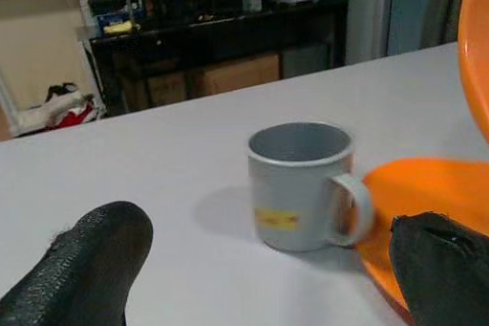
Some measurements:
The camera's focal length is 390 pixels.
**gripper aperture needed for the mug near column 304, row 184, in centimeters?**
Somewhere near 7.9 centimeters.

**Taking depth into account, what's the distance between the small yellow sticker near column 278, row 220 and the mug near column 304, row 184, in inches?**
About 1.6 inches.

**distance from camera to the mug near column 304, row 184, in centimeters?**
The camera is 27.3 centimeters from the mug near column 304, row 184.

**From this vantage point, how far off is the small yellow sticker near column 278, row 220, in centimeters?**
Maybe 29.8 centimeters.

